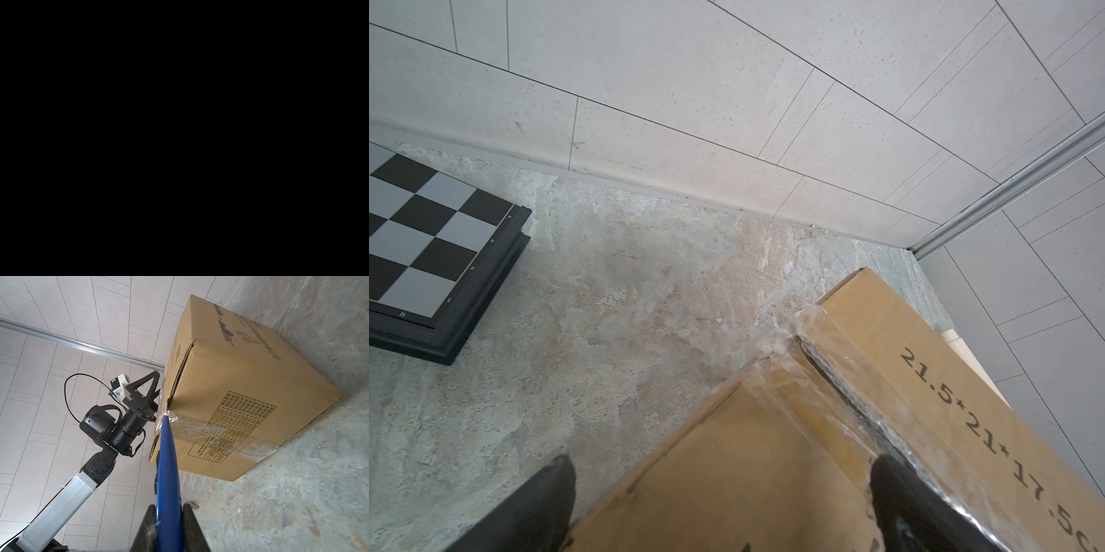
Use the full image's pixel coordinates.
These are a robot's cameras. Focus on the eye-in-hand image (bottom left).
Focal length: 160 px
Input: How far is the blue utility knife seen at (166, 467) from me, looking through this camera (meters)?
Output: About 0.09m
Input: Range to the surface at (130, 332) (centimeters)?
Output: About 72cm
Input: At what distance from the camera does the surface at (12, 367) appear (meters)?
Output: About 0.66m
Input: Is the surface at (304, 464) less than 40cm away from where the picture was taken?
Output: Yes
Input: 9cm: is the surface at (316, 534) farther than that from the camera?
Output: Yes
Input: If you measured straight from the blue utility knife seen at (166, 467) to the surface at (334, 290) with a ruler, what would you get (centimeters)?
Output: About 34cm
